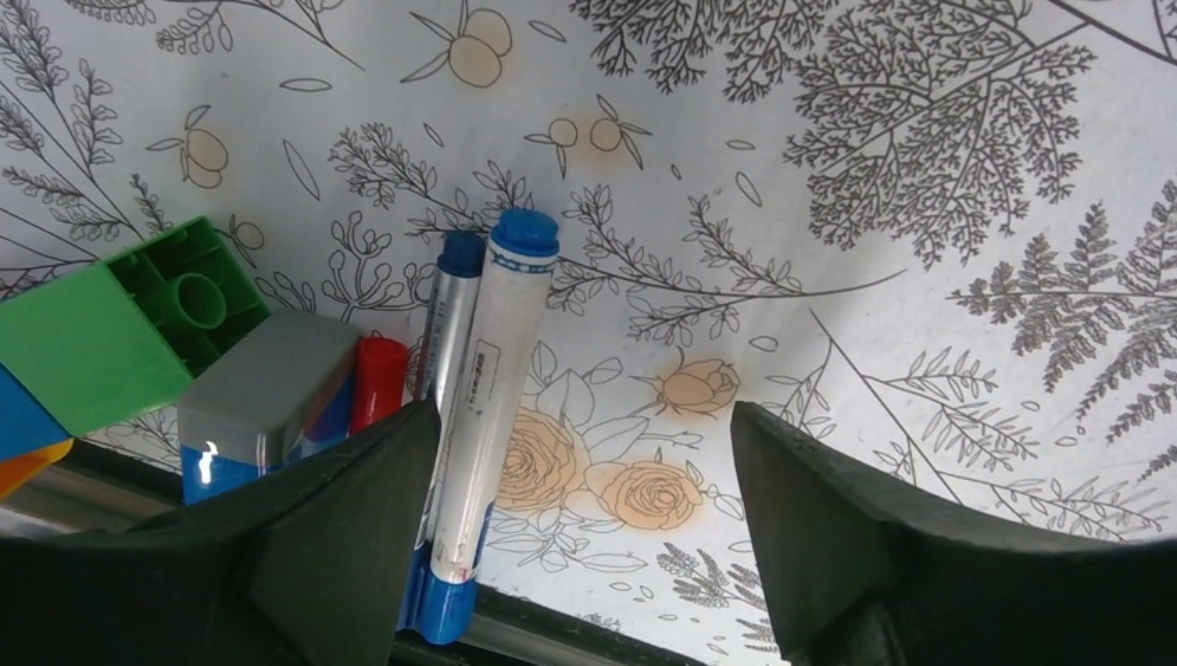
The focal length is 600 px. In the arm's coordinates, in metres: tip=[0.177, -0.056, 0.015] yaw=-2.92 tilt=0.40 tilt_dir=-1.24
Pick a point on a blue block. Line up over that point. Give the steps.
Blue block: at (31, 429)
Going straight down, the gripper lands at: (584, 393)
Gap right in the picture: about -0.123 m
Gap up in the picture: about 0.006 m (measured in the arm's xy plane; from this camera angle, the point appears below the landing spot)
Picture right, in the arm's axes = (cos(yaw), sin(yaw)) = (cos(-2.92), sin(-2.92)) = (-0.976, -0.220)
Picture up, in the arm's axes = (-sin(yaw), cos(yaw)) = (0.220, -0.976)
Move = gap right * picture right + gap up * picture up = -0.123 * (-0.976, -0.220) + 0.006 * (0.220, -0.976) = (0.121, 0.021) m
Target = tip + move = (0.177, -0.056) + (0.121, 0.021) = (0.298, -0.035) m
Length of the move = sqrt(0.121^2 + 0.021^2) = 0.123 m
Lined up to begin with (within 0.02 m)? 0.123 >= 0.02, so no
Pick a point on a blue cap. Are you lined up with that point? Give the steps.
Blue cap: at (525, 232)
Going straight down, the gripper lands at: (584, 393)
Gap right in the picture: about -0.011 m
Gap up in the picture: about 0.048 m
Picture right, in the arm's axes = (cos(yaw), sin(yaw)) = (cos(-2.92), sin(-2.92)) = (-0.976, -0.220)
Picture up, in the arm's axes = (-sin(yaw), cos(yaw)) = (0.220, -0.976)
Move = gap right * picture right + gap up * picture up = -0.011 * (-0.976, -0.220) + 0.048 * (0.220, -0.976) = (0.021, -0.044) m
Target = tip + move = (0.177, -0.056) + (0.021, -0.044) = (0.198, -0.100) m
Length of the move = sqrt(0.021^2 + (-0.044)^2) = 0.049 m
Lined up (within 0.02 m)? 0.049 >= 0.02, so no
